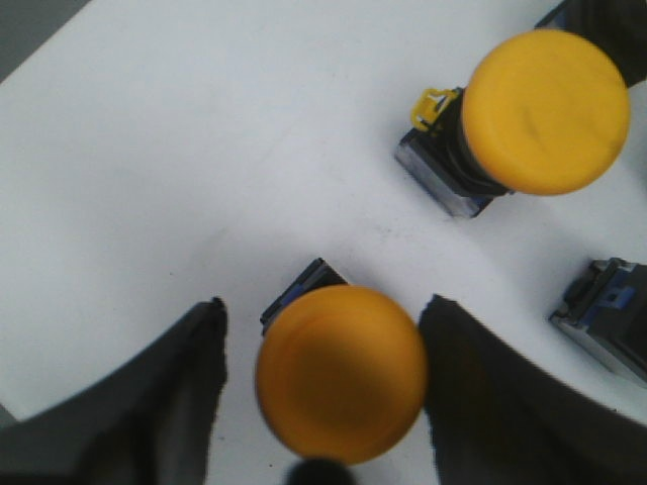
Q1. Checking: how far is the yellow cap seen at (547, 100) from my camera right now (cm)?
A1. It's about 11.4 cm away.

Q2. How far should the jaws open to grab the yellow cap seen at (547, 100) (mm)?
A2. 38 mm, roughly.

